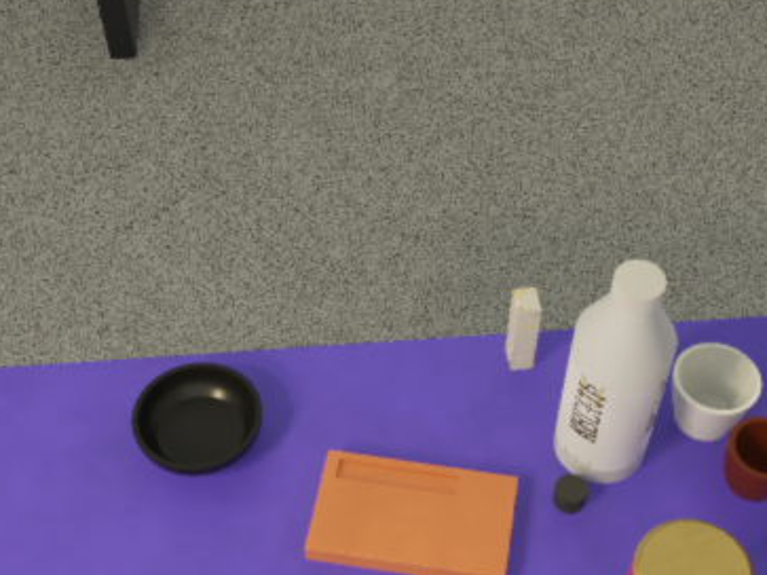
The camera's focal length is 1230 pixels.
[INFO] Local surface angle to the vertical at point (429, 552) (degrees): 90°
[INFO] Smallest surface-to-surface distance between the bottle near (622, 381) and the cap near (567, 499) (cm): 0.8 centimeters
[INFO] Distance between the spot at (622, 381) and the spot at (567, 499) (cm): 10.7 centimeters
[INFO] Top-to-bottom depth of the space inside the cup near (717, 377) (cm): 4.3 centimeters
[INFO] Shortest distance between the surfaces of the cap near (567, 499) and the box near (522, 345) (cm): 9.8 centimeters
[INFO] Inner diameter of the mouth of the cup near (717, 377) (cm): 5.2 centimeters
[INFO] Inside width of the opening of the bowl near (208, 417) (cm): 7.8 centimeters
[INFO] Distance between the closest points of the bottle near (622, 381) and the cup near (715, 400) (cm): 1.9 centimeters
